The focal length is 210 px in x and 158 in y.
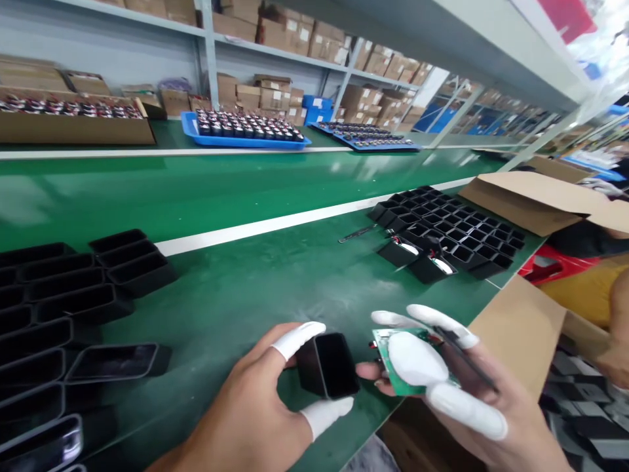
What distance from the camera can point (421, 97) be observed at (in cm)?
398.3

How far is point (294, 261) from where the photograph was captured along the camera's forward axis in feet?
1.16

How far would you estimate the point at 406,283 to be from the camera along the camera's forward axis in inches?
15.10

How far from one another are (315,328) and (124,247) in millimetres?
255

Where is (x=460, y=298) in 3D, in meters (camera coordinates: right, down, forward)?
(0.261, 0.149, 0.388)

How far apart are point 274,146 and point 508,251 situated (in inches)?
30.20

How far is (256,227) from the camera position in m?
0.40

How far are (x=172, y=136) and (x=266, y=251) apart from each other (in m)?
0.66

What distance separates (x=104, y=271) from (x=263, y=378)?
222 millimetres

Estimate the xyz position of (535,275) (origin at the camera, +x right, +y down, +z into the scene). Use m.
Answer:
(1.715, 0.410, 1.711)

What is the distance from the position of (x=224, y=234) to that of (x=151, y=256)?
12.7cm

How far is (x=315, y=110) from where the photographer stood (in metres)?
2.97

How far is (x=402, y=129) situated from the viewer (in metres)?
4.41

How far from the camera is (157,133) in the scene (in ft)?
2.05

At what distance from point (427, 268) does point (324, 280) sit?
0.21 meters

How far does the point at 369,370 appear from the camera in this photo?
0.16 metres

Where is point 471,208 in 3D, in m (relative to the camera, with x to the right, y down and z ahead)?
(0.432, -0.101, 0.596)

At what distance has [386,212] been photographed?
0.48 meters
